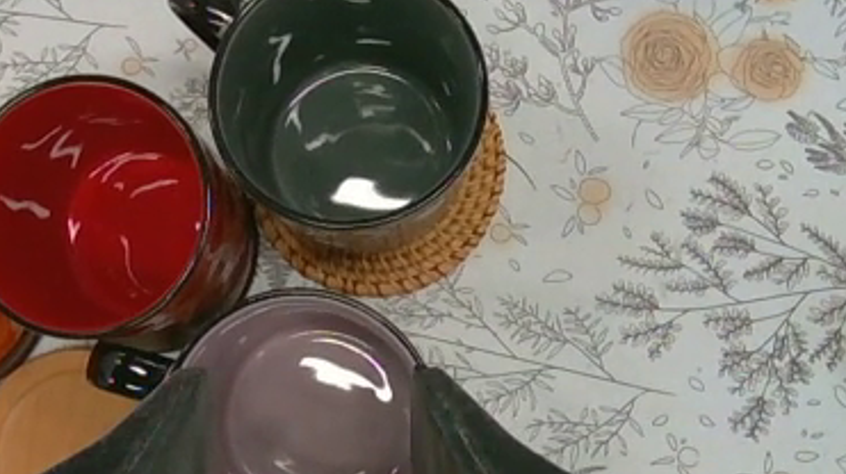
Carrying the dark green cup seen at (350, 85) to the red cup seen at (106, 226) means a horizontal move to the left in the frame.
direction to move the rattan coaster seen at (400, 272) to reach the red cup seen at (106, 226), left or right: left
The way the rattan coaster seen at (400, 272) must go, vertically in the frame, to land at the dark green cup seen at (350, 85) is up.
